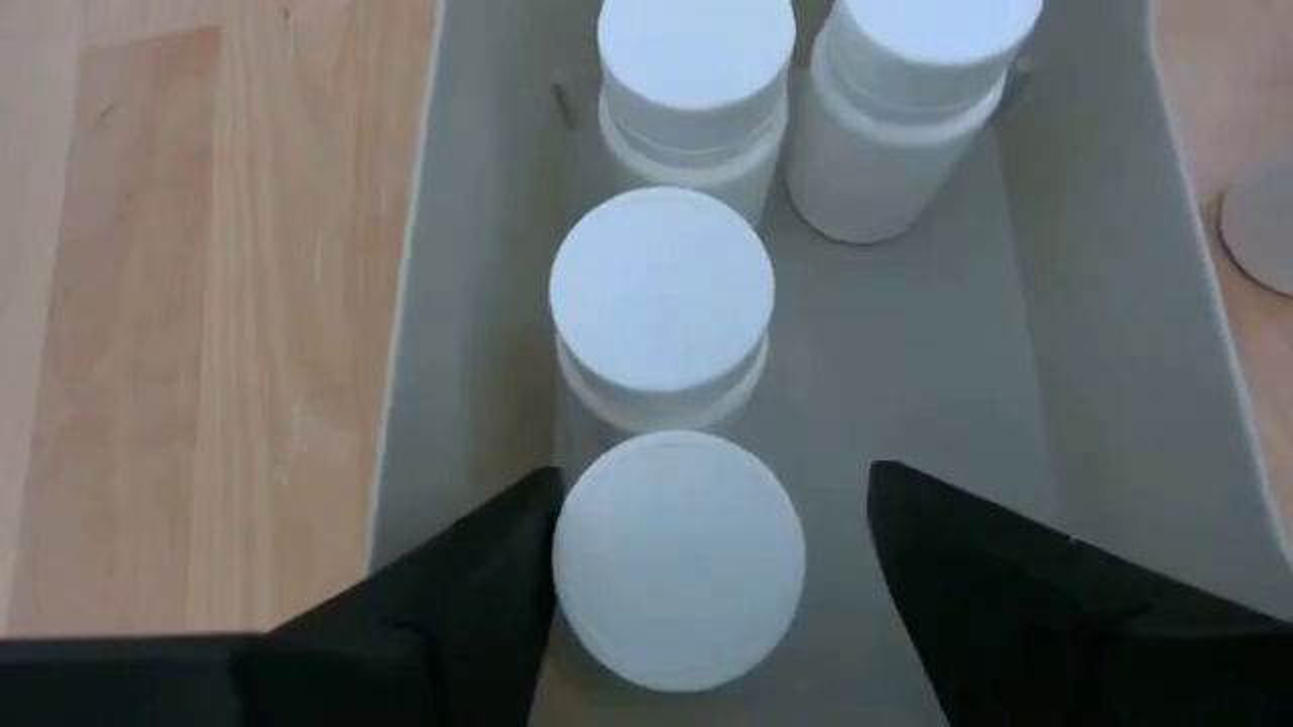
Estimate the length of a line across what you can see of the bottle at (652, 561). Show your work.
Real size ≈ 3.2 cm
Opposite edges: (552, 561), (805, 561)
Size in the image = 805 − 552 = 253 px
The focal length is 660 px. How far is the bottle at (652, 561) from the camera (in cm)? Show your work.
Distance = focal length × real size / size in the image = 660 × 3.2 / 253 = 8.3 cm
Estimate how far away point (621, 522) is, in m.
0.09
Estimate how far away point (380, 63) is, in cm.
20.9
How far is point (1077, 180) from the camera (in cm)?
15.1
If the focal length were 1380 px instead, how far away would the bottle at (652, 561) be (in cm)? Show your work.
Distance = focal length × real size / size in the image = 1380 × 3.2 / 253 = 17.5 cm
